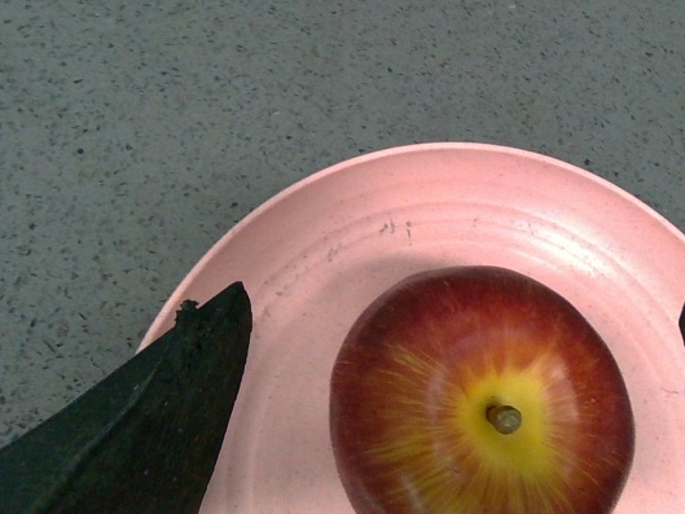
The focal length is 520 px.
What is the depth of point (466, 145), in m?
0.195
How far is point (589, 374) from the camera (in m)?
0.120
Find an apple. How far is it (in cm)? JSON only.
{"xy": [479, 394], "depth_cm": 11.5}
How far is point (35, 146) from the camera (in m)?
0.204
